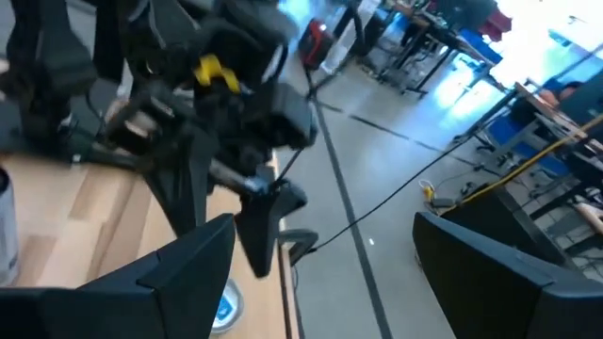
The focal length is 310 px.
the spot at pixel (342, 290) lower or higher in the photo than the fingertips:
lower
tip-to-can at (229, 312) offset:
9.8cm left; 24.2cm down; 19.7cm forward
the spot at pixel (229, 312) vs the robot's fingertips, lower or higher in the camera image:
lower
